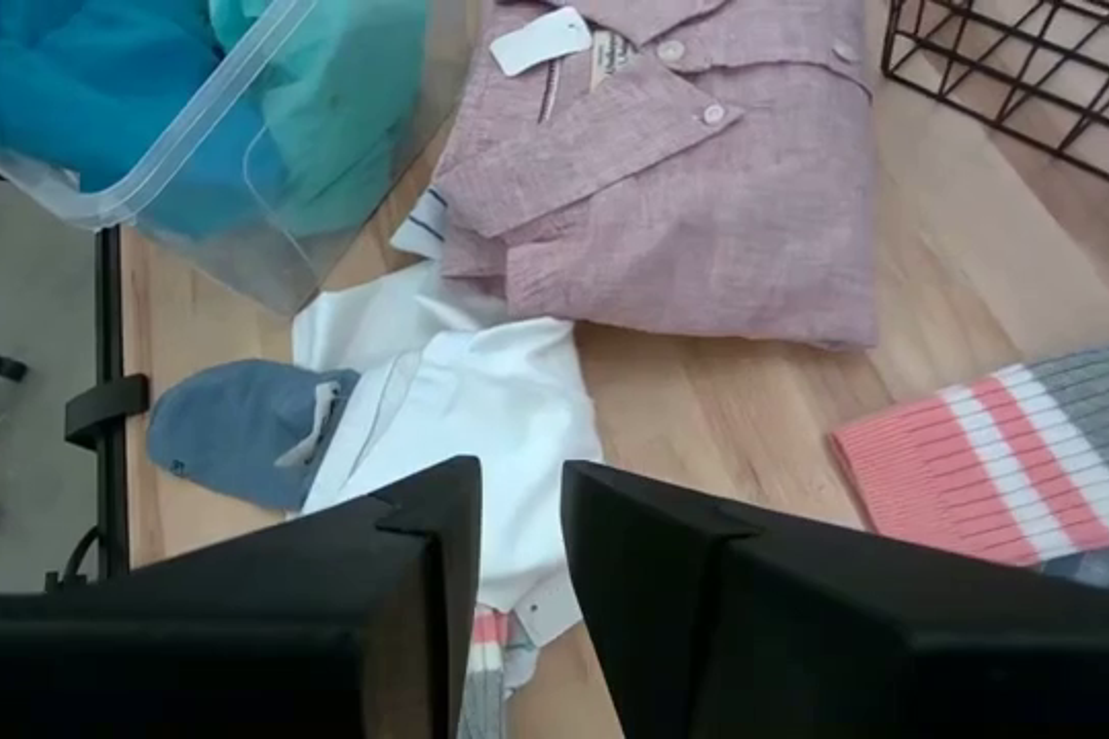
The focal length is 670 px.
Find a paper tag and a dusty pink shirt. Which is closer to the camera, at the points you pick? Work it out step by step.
Paper tag: at (543, 42), depth ≈ 35.2 cm
Dusty pink shirt: at (703, 185), depth ≈ 29.3 cm
Depths: 29.3 < 35.2
Closer: dusty pink shirt
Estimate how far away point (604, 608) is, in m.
0.090
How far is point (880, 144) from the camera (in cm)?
33.6
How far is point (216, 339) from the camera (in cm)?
41.7
